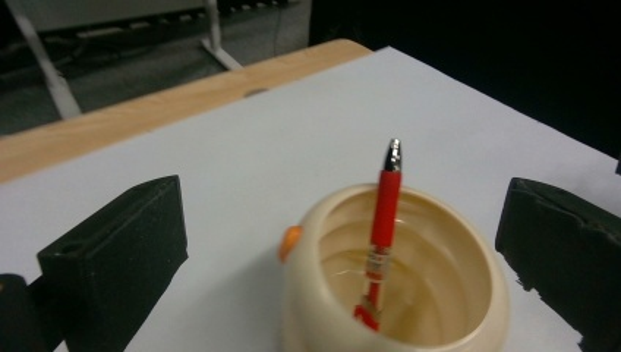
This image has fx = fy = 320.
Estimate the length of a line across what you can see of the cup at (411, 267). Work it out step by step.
Actual span ~ 9.5 cm
Edge pixels: (286, 267), (498, 267)
Span in the image = 498 - 286 = 212 px
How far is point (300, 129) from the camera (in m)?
0.355
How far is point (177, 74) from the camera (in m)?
1.582
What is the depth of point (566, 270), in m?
0.068
